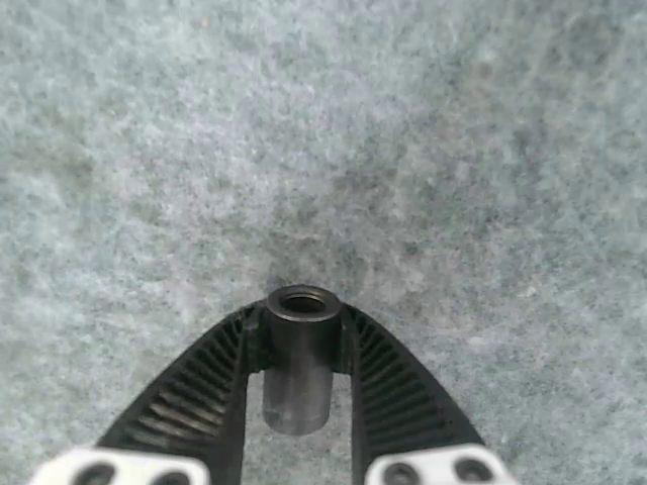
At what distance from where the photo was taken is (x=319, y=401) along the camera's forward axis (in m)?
0.12

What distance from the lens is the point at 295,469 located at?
145 mm

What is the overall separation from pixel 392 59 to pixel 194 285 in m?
0.08

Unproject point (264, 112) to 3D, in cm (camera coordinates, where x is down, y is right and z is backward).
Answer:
(-3.3, -1.7, -11.4)

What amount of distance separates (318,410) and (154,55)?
0.320 feet

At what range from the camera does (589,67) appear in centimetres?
11.2

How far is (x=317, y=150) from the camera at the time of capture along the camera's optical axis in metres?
0.12

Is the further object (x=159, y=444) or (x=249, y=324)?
(x=249, y=324)

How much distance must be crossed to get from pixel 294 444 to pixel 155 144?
0.318 feet

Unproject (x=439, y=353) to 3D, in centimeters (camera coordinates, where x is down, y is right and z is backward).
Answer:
(3.2, 3.1, -13.4)

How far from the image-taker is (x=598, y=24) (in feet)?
0.36

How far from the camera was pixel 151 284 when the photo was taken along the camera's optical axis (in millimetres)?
127

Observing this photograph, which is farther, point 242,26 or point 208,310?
point 208,310

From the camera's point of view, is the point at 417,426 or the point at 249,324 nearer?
the point at 417,426

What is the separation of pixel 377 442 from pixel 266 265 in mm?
59

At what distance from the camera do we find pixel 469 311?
0.13 metres

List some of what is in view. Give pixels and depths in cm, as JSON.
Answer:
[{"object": "black cylindrical sleeve", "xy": [298, 375], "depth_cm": 11.3}]

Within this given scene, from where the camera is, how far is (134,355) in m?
0.13
